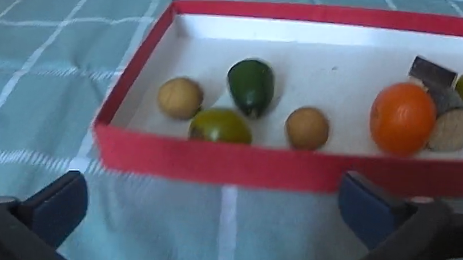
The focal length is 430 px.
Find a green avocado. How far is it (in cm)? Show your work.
Pixel: (249, 76)
Edge pixels: (251, 59), (251, 118)
Size in the image = 118 - 59 = 59 px
Physical size: about 3.9 cm
Distance = focal length * physical size / size in the image = 430 * 3.9 / 59 = 28.4 cm
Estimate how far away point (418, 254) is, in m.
0.071
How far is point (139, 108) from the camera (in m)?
0.285
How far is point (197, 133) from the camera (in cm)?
22.2
